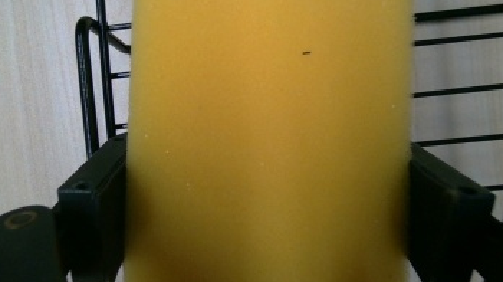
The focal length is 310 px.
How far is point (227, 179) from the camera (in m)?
0.064
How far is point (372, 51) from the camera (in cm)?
6.4
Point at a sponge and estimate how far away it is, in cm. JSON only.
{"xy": [269, 131], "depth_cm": 6.3}
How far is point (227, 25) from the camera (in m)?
0.063
